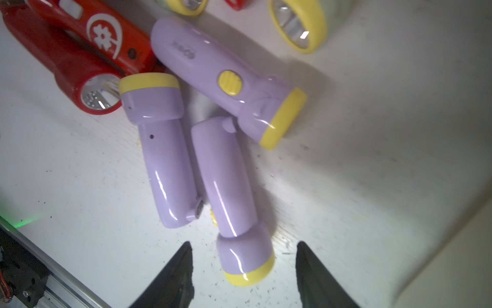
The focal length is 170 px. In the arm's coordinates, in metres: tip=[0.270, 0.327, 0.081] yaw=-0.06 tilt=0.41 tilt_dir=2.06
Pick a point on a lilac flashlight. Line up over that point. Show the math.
Lilac flashlight: pixel (149, 91)
Going straight down, the gripper lands at: (257, 213)
Error right in the picture ≈ -0.078 m
Error up in the picture ≈ 0.087 m
Picture right, in the arm's axes = (cos(yaw), sin(yaw)) = (cos(-0.06), sin(-0.06)) = (0.998, -0.060)
Picture up, in the arm's axes = (-sin(yaw), cos(yaw)) = (0.060, 0.998)
Move = error right × picture right + error up × picture up = -0.078 × (0.998, -0.060) + 0.087 × (0.060, 0.998) = (-0.073, 0.092) m
New position = tip + move = (0.270, 0.327) + (-0.073, 0.092) = (0.197, 0.419) m
Length of the move = √((-0.073)² + 0.092²) = 0.117 m
Lined up to begin with (within 0.02 m)? 0.117 ≥ 0.02, so no
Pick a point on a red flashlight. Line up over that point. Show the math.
Red flashlight: pixel (88, 79)
Going straight down, the gripper lands at: (257, 213)
Error right in the picture ≈ -0.137 m
Error up in the picture ≈ 0.099 m
Picture right, in the arm's axes = (cos(yaw), sin(yaw)) = (cos(-0.06), sin(-0.06)) = (0.998, -0.060)
Picture up, in the arm's axes = (-sin(yaw), cos(yaw)) = (0.060, 0.998)
Move = error right × picture right + error up × picture up = -0.137 × (0.998, -0.060) + 0.099 × (0.060, 0.998) = (-0.131, 0.107) m
New position = tip + move = (0.270, 0.327) + (-0.131, 0.107) = (0.139, 0.434) m
Length of the move = √((-0.131)² + 0.107²) = 0.169 m
Lined up to begin with (within 0.02 m)? 0.169 ≥ 0.02, so no
